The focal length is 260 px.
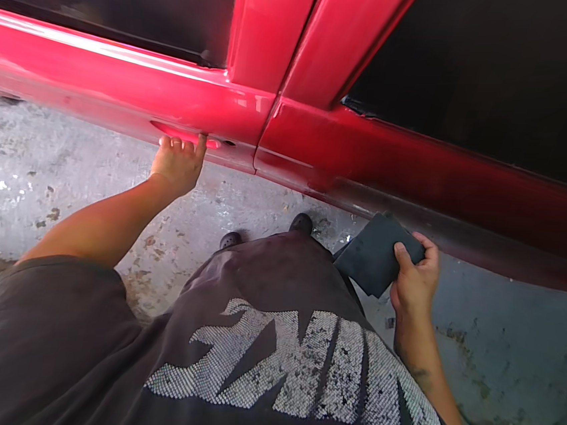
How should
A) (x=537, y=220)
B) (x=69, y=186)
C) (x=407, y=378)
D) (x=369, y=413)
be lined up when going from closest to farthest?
(x=369, y=413)
(x=407, y=378)
(x=537, y=220)
(x=69, y=186)

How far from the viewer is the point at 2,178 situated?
1357mm

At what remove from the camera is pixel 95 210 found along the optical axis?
0.359m

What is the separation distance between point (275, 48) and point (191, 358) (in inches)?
14.08

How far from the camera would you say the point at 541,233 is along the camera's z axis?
72.9 cm

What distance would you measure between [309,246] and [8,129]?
1750 millimetres

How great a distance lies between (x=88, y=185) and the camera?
1351 millimetres

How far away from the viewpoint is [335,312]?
0.327m

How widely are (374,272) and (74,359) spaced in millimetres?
477

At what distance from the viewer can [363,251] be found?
20.78 inches

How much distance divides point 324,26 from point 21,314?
40.2 cm

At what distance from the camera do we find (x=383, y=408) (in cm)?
22.5

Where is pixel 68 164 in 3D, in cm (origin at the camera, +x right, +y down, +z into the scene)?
(-111.1, -25.1, 134.9)

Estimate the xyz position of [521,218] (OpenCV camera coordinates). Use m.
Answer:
(0.721, 0.018, 0.790)

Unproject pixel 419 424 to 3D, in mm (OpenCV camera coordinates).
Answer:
(117, 184, 225)

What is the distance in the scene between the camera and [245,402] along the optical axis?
0.633ft

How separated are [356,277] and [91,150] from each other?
1490 mm

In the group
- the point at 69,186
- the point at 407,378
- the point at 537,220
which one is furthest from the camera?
the point at 69,186

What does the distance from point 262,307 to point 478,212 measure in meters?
1.022

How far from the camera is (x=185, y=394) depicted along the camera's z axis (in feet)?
0.609

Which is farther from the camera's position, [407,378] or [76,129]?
[76,129]

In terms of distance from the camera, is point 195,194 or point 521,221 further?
point 195,194

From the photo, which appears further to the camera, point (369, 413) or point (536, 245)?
point (536, 245)
